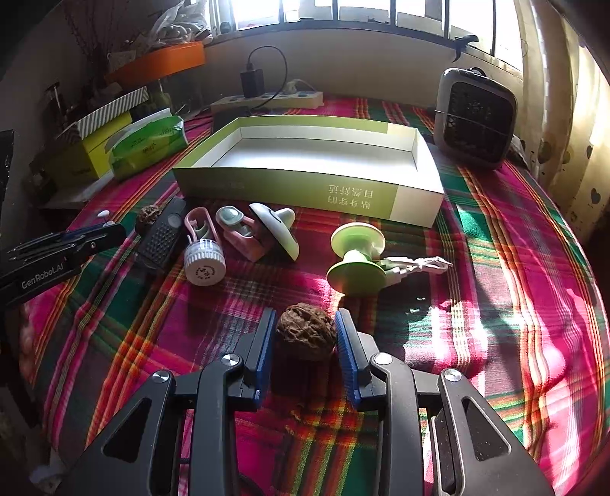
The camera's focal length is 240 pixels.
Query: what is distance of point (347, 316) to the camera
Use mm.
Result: 104 mm
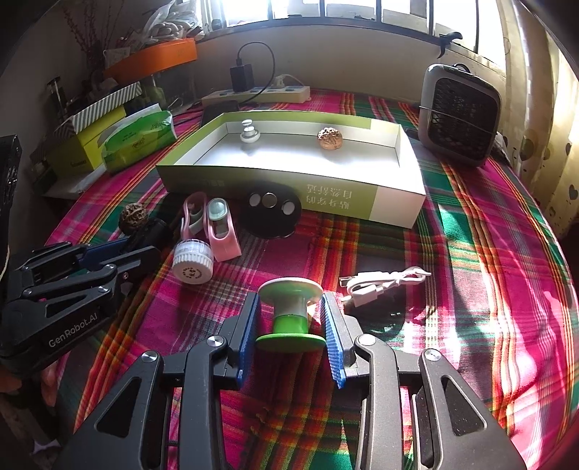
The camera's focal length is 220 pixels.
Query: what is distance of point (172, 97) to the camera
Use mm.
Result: 450 mm
